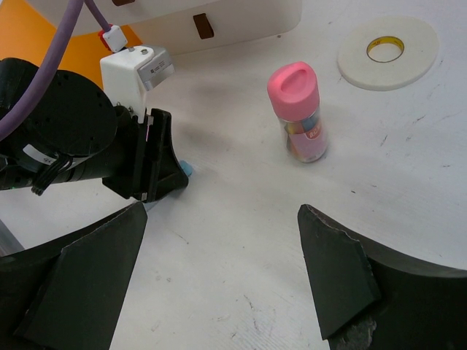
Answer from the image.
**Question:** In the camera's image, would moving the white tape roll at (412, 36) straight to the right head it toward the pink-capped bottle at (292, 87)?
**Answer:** No

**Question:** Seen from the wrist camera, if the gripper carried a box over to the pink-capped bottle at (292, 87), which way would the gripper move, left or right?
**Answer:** Right

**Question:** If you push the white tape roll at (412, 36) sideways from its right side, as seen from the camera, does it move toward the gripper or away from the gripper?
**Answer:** Toward the gripper

